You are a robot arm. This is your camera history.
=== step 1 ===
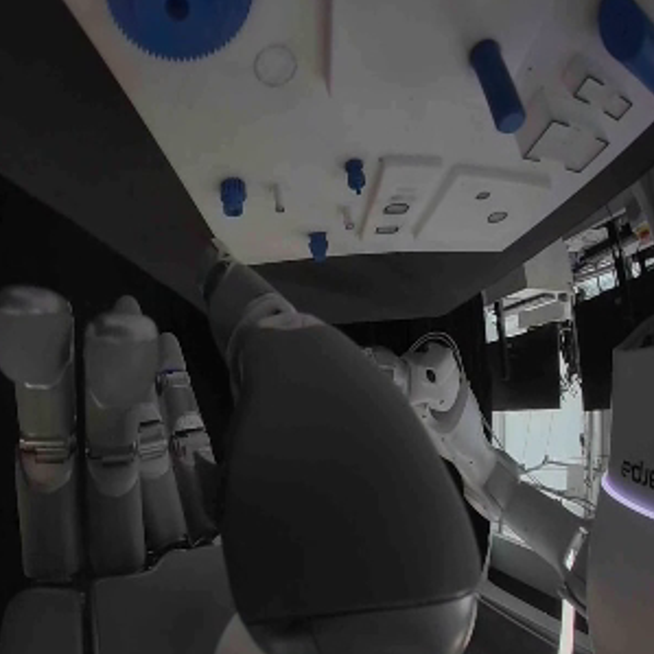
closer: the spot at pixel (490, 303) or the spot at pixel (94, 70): the spot at pixel (94, 70)
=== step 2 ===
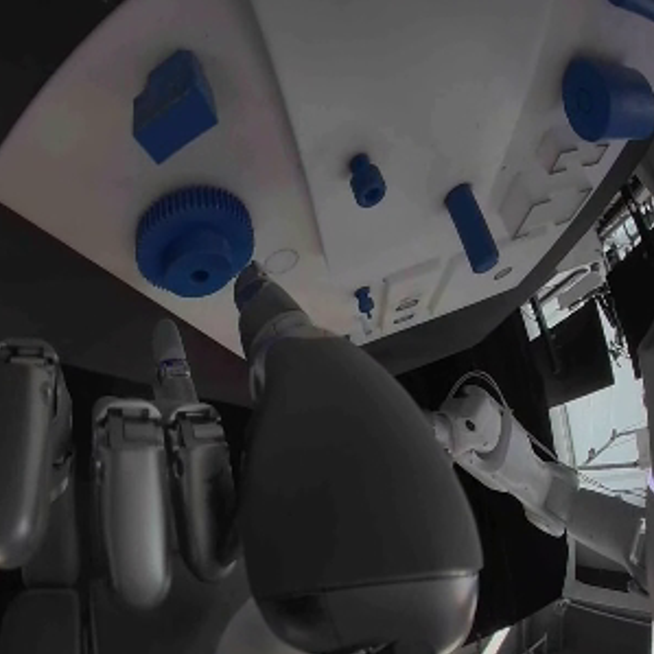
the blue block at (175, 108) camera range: 62 millimetres
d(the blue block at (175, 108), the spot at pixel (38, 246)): 111 millimetres
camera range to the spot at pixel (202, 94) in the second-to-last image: 144 millimetres
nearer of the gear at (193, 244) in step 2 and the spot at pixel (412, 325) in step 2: the gear at (193, 244) in step 2
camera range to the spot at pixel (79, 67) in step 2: 56 millimetres
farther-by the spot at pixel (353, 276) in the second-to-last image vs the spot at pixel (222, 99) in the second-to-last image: 336 millimetres
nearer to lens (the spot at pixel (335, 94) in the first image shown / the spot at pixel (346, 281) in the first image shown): the spot at pixel (335, 94) in the first image shown
